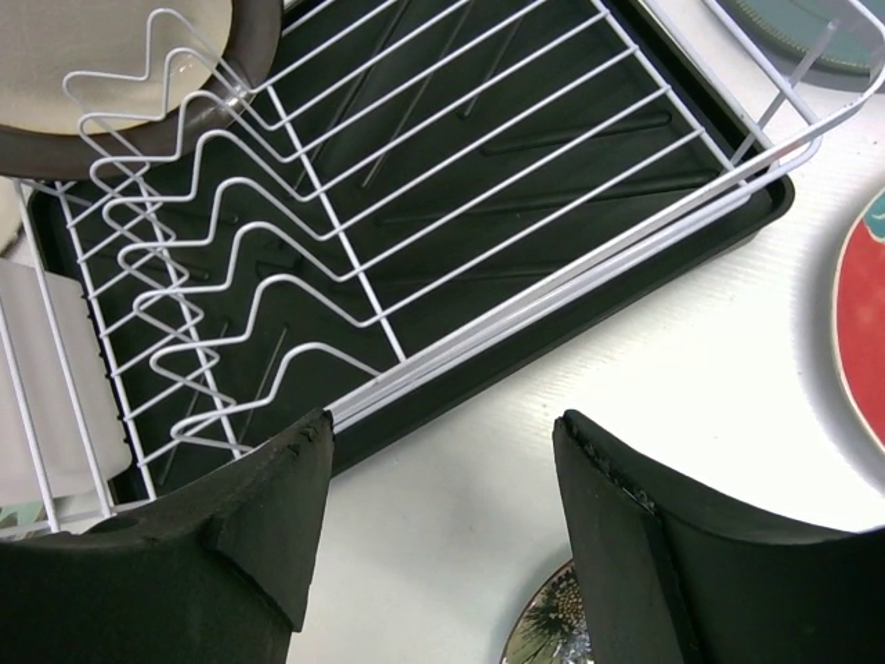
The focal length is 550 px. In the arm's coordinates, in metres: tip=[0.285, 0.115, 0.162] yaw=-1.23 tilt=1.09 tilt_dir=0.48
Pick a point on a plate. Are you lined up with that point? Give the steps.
Plate: at (859, 287)
Going straight down, the gripper lands at: (526, 444)
Error right in the picture ≈ 0.176 m
Error up in the picture ≈ 0.074 m
Picture right, in the arm's axes = (cos(yaw), sin(yaw)) = (cos(-1.23), sin(-1.23)) = (0.334, -0.942)
Picture up, in the arm's axes = (-sin(yaw), cos(yaw)) = (0.942, 0.334)
Move = error right × picture right + error up × picture up = 0.176 × (0.334, -0.942) + 0.074 × (0.942, 0.334) = (0.128, -0.141) m
Target = tip + move = (0.285, 0.115) + (0.128, -0.141) = (0.413, -0.026) m
Distance to move = √(0.128² + (-0.141)²) = 0.190 m
Lined up (within 0.02 m)? 0.190 ≥ 0.02, so no
